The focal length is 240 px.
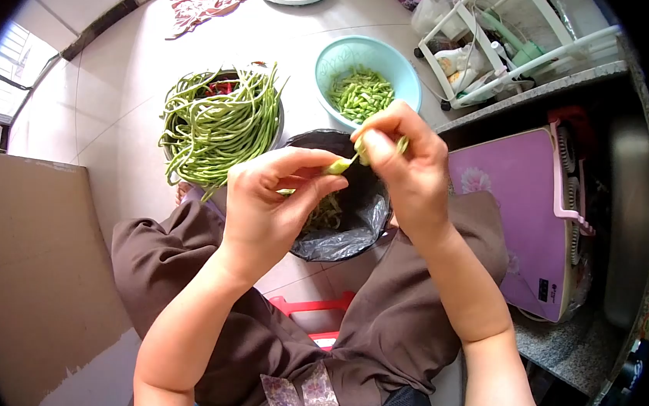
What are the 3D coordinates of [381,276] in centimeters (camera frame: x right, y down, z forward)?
(11.7, 14.7, 45.6)

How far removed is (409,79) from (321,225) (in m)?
0.554

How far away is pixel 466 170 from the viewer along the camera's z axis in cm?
57.4

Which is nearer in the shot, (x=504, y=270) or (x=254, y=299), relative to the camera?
(x=504, y=270)

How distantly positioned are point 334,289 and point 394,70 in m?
0.759

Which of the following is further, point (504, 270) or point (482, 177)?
point (482, 177)

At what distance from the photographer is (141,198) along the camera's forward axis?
0.649m

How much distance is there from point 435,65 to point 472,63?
0.512 feet

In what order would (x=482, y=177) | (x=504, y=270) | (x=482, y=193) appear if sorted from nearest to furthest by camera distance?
(x=504, y=270) → (x=482, y=193) → (x=482, y=177)

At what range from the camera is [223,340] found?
28.8 cm

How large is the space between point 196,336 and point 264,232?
0.128 m

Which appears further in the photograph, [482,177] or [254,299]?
[482,177]

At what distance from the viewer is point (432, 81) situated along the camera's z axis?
2.629ft

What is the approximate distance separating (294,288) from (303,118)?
0.537 meters

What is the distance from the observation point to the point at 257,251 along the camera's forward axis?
0.541ft

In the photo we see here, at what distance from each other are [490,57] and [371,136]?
2.244 feet

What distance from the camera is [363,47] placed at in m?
0.667

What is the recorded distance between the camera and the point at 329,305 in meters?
0.676

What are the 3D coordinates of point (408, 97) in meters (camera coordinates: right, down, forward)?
(0.283, -0.356, 0.704)

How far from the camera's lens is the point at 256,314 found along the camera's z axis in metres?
0.426

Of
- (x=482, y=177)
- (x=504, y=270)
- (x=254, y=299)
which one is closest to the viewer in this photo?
(x=504, y=270)

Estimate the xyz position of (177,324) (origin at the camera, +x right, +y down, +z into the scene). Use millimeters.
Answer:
(-134, 109, 164)

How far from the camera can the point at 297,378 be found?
1.007ft
